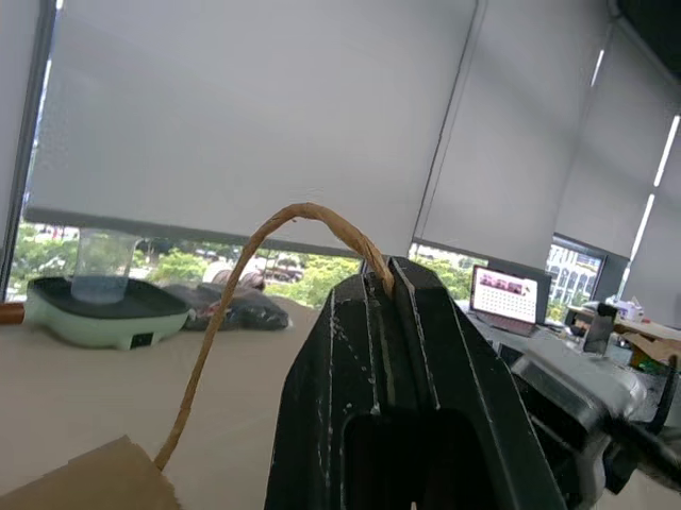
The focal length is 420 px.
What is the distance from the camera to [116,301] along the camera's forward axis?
56.2 cm

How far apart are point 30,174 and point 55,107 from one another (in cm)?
11.5

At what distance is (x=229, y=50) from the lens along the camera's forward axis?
2.861ft

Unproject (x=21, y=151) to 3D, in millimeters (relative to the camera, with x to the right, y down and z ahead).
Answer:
(-490, -160, 639)

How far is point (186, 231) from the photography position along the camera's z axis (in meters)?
0.882

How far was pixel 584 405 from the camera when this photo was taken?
167 millimetres

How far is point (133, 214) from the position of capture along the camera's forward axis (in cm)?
79.8

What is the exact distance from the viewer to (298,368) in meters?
0.065

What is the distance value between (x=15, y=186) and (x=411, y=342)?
2.565 feet

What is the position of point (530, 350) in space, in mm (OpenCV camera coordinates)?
(83, 42, 184)

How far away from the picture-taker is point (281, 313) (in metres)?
0.730

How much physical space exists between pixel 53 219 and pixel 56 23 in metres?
0.310

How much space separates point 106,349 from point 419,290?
52.3 cm

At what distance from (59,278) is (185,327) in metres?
0.177

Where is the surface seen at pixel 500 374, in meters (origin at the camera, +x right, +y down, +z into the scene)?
(0.024, 0.018, 0.062)

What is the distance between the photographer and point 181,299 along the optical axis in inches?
24.01

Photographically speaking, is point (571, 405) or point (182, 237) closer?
point (571, 405)

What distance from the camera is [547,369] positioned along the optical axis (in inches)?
6.99

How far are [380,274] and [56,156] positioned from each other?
0.784 meters

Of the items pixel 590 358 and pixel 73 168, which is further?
pixel 73 168
